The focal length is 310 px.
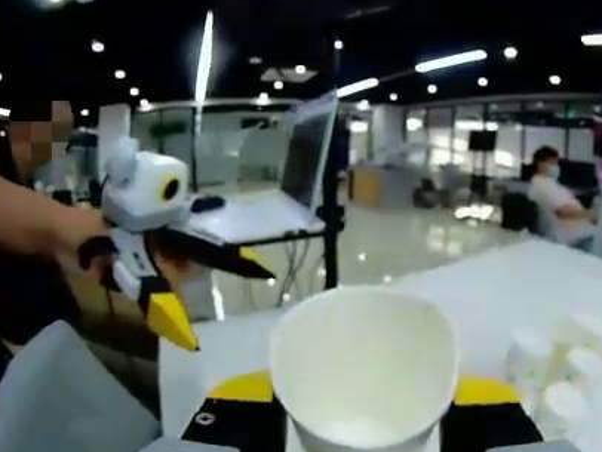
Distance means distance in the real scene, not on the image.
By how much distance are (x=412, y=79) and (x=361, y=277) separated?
4.306 meters

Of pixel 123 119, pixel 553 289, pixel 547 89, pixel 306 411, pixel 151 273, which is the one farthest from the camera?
pixel 123 119

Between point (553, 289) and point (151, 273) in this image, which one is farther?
point (553, 289)

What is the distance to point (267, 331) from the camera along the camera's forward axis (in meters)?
0.501

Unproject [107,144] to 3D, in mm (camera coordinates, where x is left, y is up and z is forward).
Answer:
(4135, 1686, 5537)

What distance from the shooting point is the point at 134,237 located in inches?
10.62

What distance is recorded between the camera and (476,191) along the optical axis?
4.798m

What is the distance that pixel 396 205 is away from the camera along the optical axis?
5.284 meters

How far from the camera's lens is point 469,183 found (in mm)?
4915

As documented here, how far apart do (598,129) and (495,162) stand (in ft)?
10.548

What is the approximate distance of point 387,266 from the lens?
3.031m

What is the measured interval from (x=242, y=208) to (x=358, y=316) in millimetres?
696

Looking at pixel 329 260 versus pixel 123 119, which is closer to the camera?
pixel 329 260

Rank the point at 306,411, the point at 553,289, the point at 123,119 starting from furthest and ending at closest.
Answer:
the point at 123,119 → the point at 553,289 → the point at 306,411

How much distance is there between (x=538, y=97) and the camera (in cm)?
394.4

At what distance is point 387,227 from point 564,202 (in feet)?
9.405

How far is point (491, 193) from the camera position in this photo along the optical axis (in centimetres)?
450.8

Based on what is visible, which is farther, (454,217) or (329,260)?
(454,217)

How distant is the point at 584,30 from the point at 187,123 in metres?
6.847

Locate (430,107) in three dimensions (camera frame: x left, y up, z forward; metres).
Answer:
(-2.311, 2.229, 5.146)

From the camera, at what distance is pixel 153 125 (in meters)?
5.848

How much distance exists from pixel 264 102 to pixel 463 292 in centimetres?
618.8

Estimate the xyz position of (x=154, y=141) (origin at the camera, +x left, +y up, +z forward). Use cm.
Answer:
(311.3, 174.2, 592.3)
